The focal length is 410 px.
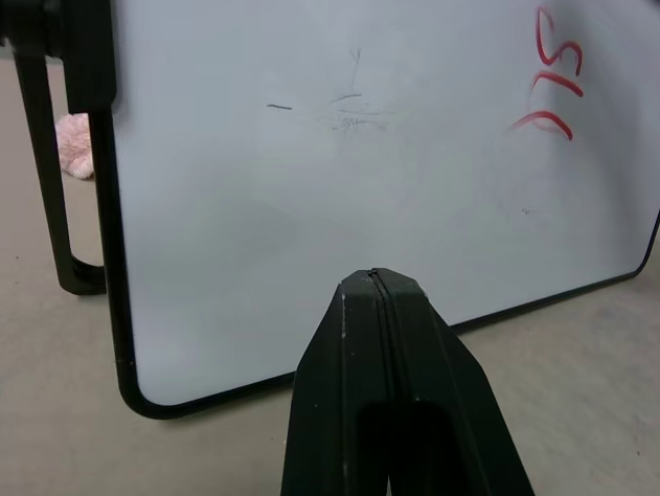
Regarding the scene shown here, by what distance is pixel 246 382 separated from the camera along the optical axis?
14.4cm

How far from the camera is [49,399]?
0.488 ft

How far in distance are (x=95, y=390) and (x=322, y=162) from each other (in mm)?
120

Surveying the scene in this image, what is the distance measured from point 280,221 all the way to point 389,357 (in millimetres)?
77

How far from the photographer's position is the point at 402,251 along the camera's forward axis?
0.156 metres

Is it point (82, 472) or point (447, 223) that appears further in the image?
point (447, 223)

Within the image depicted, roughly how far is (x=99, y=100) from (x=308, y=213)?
66 mm

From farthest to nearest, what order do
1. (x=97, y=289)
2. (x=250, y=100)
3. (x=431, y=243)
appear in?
(x=97, y=289) → (x=431, y=243) → (x=250, y=100)

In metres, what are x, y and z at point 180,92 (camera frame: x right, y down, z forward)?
(-0.040, -0.042, 0.110)

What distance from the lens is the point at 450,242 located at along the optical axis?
16.7 cm

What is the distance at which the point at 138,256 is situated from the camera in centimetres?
11.7

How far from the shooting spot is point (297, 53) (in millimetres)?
121

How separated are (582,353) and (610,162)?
95 mm

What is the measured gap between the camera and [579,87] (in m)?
0.181

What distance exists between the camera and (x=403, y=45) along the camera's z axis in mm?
136

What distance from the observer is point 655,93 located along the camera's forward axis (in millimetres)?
207

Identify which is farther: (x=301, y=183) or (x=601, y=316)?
(x=601, y=316)

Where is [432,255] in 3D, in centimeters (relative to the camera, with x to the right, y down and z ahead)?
(4.1, 0.3, 16.4)

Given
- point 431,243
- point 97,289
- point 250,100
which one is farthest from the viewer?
point 97,289

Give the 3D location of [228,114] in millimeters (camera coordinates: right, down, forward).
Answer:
(-29, -38, 117)

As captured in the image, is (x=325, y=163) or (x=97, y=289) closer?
(x=325, y=163)

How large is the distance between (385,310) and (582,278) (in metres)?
0.196

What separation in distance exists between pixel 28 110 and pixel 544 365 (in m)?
0.216
